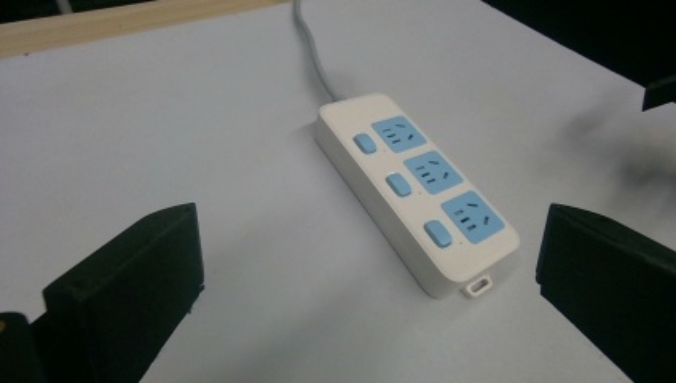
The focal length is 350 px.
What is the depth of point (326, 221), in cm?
23.9
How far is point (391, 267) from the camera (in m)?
0.226
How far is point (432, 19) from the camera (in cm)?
48.2
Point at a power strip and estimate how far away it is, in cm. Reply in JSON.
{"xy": [448, 235], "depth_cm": 21.4}
